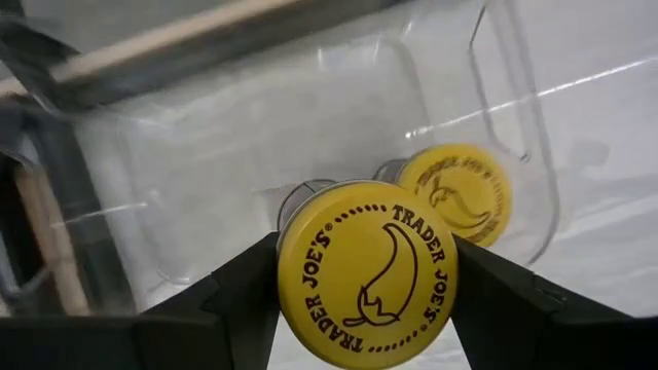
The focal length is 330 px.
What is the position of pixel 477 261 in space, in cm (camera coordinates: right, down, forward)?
(3.6, 1.8, 8.1)

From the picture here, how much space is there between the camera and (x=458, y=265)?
3.44 inches

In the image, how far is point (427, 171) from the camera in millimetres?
146

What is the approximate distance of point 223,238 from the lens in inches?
10.35

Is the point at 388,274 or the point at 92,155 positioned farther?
the point at 92,155

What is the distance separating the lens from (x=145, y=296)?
266 mm

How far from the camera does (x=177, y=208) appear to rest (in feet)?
0.861

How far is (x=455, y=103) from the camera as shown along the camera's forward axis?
0.261m

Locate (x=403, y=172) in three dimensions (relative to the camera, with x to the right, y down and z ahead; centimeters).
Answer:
(3.2, -0.7, 15.0)

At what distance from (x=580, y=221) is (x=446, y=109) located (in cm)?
14.0

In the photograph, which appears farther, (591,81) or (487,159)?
(591,81)

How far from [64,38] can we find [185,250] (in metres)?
0.187

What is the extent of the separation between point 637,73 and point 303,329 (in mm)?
333

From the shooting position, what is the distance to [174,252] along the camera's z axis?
0.865 feet

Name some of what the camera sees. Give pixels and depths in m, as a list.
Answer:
- yellow-lid jar (367, 271): 0.083 m

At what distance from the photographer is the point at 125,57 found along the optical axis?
0.248m

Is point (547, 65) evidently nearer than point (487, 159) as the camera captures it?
No

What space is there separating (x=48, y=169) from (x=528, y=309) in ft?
1.036
